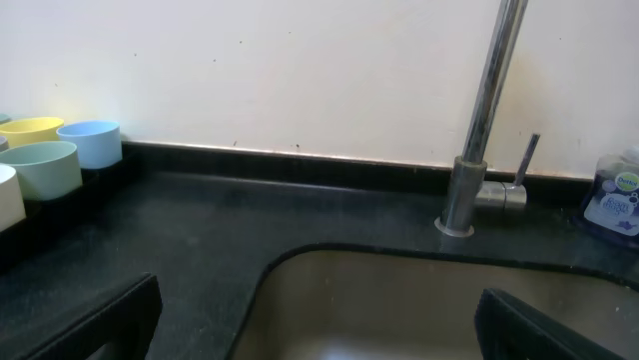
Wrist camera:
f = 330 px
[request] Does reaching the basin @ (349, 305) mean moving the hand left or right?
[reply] From what I can see, right.
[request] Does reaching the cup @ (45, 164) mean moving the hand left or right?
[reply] From what I can see, left.
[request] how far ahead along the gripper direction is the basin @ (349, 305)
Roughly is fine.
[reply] Around 0.17 m to go.
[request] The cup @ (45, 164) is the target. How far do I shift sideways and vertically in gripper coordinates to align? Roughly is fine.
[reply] You'd move 0.30 m left and 0.07 m down.
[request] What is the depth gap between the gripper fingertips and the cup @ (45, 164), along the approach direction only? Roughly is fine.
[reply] The cup @ (45, 164) is 0.25 m ahead.
